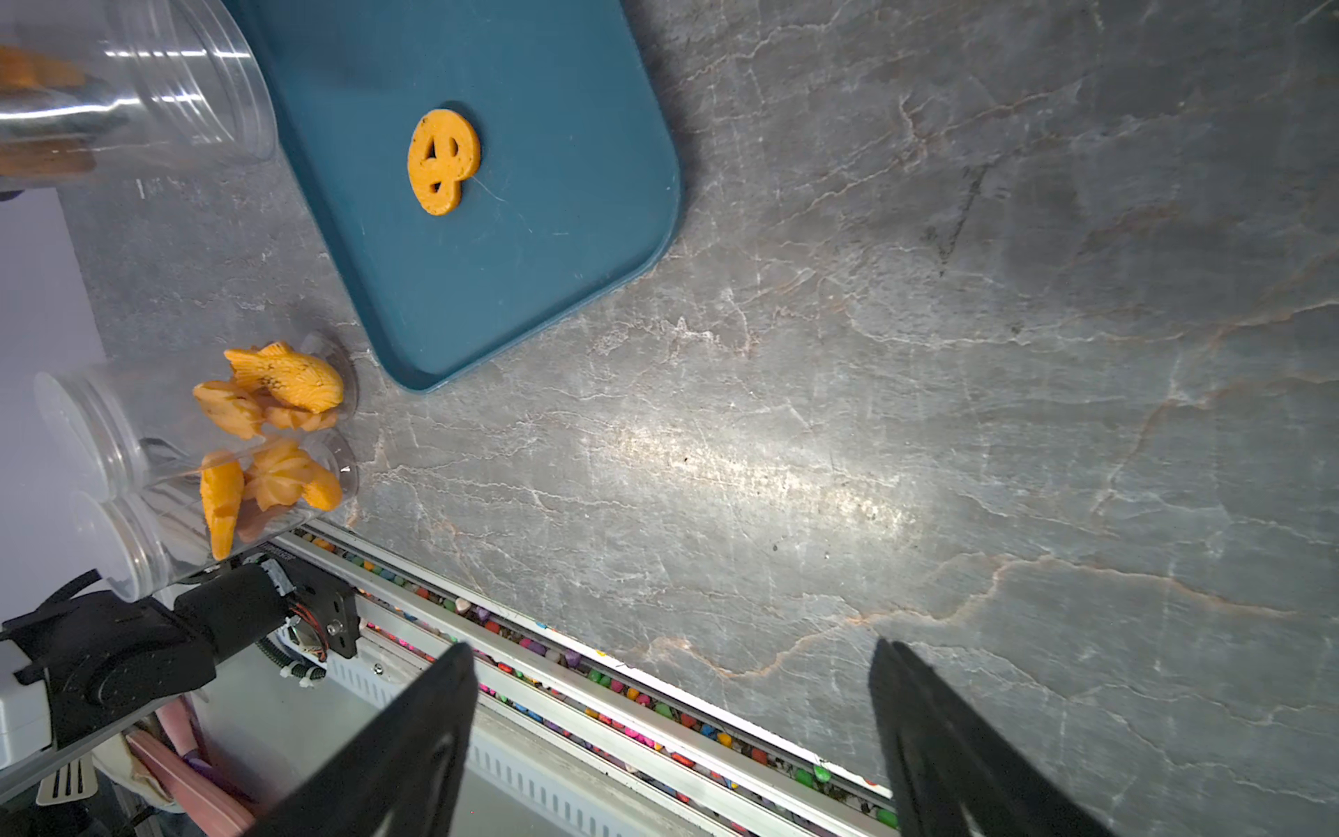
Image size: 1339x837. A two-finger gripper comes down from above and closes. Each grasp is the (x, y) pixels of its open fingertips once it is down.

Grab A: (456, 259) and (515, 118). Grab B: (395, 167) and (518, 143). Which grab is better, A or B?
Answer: B

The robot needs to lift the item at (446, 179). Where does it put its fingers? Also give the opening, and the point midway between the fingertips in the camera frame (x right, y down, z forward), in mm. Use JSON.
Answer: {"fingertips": [[418, 117], [485, 207]], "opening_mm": 58, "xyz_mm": [-114, -118, 242]}

